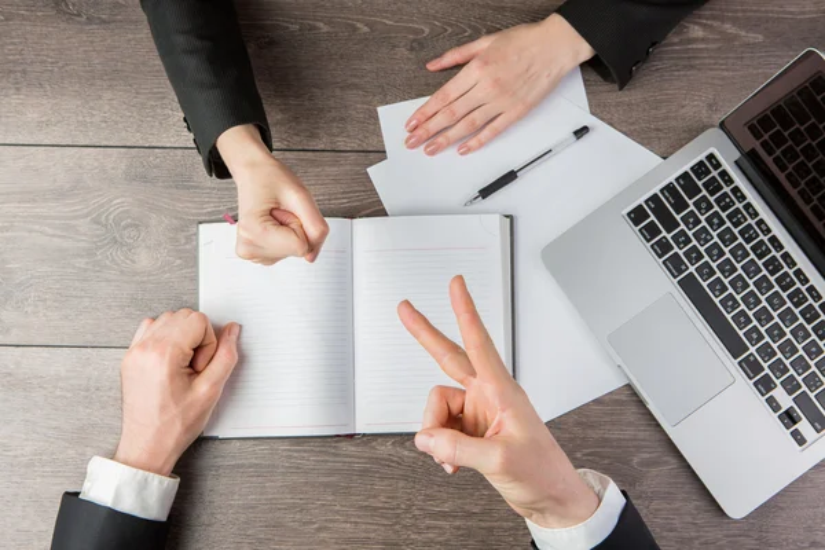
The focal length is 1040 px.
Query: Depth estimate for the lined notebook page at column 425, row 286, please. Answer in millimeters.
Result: 985 mm.
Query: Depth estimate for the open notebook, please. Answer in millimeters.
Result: 983 mm.
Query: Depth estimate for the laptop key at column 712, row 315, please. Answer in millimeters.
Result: 958 mm.
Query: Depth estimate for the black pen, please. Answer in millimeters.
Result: 1006 mm.
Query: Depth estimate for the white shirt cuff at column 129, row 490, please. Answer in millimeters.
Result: 953 mm.
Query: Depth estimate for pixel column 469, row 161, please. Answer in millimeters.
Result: 1011 mm.
